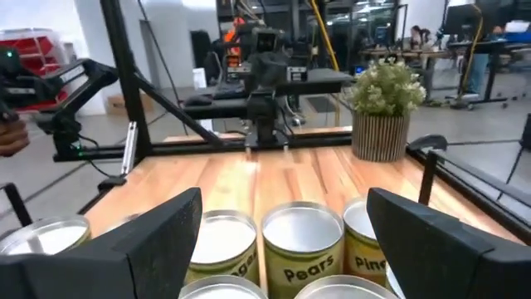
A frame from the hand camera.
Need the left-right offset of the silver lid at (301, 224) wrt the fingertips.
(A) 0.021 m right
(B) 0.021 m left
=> (A) 0.021 m right
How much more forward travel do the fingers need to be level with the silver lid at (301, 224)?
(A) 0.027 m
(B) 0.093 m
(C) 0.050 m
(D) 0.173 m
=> (B) 0.093 m
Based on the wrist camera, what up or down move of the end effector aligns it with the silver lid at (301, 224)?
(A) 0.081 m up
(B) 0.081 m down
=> (B) 0.081 m down
